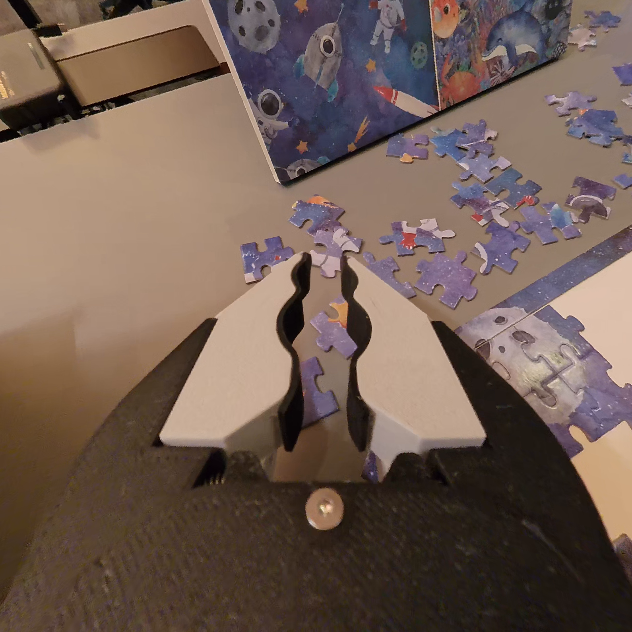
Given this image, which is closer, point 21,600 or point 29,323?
point 21,600

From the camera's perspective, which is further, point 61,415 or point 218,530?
point 61,415

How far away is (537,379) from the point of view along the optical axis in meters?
0.166

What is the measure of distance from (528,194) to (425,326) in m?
0.192

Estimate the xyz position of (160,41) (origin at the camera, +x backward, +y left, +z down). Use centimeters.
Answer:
(-33.2, 16.7, -29.8)

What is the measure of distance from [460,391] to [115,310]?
20.5cm

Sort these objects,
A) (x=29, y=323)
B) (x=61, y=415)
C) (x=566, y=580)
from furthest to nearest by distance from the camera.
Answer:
(x=29, y=323)
(x=61, y=415)
(x=566, y=580)

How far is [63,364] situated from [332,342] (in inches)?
6.06

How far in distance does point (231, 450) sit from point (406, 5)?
0.943 feet

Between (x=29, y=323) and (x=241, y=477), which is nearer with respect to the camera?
(x=241, y=477)

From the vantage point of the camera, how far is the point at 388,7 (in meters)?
0.198

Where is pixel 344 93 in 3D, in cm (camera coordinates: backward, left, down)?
(-21.5, -2.1, -15.9)

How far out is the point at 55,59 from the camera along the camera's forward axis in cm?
32.9

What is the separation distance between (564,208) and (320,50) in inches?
7.72

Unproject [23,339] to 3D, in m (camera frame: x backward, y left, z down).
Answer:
(-0.202, 0.173, 0.012)

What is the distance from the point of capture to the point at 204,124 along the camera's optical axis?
0.891 feet

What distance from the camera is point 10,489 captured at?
16.9cm

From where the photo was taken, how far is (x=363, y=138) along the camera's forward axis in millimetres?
236

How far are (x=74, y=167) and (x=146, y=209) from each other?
8.6cm

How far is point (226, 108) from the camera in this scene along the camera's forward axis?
27.8 cm

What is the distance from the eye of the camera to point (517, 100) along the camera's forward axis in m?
0.254

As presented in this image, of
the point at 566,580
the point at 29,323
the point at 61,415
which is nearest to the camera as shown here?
the point at 566,580

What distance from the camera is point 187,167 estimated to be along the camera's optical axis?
251mm
